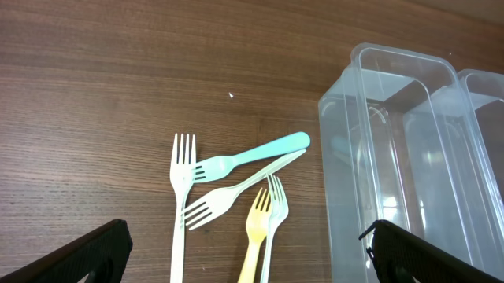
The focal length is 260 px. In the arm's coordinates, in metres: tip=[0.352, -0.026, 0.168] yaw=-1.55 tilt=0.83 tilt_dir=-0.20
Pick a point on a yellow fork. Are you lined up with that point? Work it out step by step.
Yellow fork: at (257, 219)
Going straight down, the gripper lands at: (208, 233)
Gap right in the image ≈ 0.051 m
Gap up in the image ≈ 0.015 m
Image right, in the arm's axes = (cos(yaw), sin(yaw)) = (cos(-1.55), sin(-1.55)) = (0.021, -1.000)
Image up, in the arm's axes = (-sin(yaw), cos(yaw)) = (1.000, 0.021)
Move = gap right * image right + gap up * image up = 0.051 * (0.021, -1.000) + 0.015 * (1.000, 0.021) = (0.016, -0.051) m
Target = tip + move = (0.352, -0.026) + (0.016, -0.051) = (0.368, -0.077) m
Length of the move = sqrt(0.016^2 + (-0.051)^2) = 0.053 m
Lined up (within 0.02 m)? 0.053 >= 0.02, so no
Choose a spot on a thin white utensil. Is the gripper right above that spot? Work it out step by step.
Thin white utensil: at (213, 204)
Going straight down, the gripper lands at: (208, 233)
Gap right in the image ≈ 0.004 m
Gap up in the image ≈ 0.029 m
Image right, in the arm's axes = (cos(yaw), sin(yaw)) = (cos(-1.55), sin(-1.55)) = (0.021, -1.000)
Image up, in the arm's axes = (-sin(yaw), cos(yaw)) = (1.000, 0.021)
Move = gap right * image right + gap up * image up = 0.004 * (0.021, -1.000) + 0.029 * (1.000, 0.021) = (0.029, -0.003) m
Target = tip + move = (0.352, -0.026) + (0.029, -0.003) = (0.381, -0.029) m
Length of the move = sqrt(0.029^2 + (-0.003)^2) = 0.029 m
Lined up (within 0.02 m)? 0.029 >= 0.02, so no
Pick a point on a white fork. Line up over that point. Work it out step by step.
White fork: at (183, 164)
Going straight down, the gripper lands at: (208, 233)
Gap right in the image ≈ -0.032 m
Gap up in the image ≈ 0.071 m
Image right, in the arm's axes = (cos(yaw), sin(yaw)) = (cos(-1.55), sin(-1.55)) = (0.021, -1.000)
Image up, in the arm's axes = (-sin(yaw), cos(yaw)) = (1.000, 0.021)
Move = gap right * image right + gap up * image up = -0.032 * (0.021, -1.000) + 0.071 * (1.000, 0.021) = (0.070, 0.033) m
Target = tip + move = (0.352, -0.026) + (0.070, 0.033) = (0.422, 0.007) m
Length of the move = sqrt(0.070^2 + 0.033^2) = 0.077 m
Lined up before moving (within 0.02 m)? 0.077 >= 0.02, so no
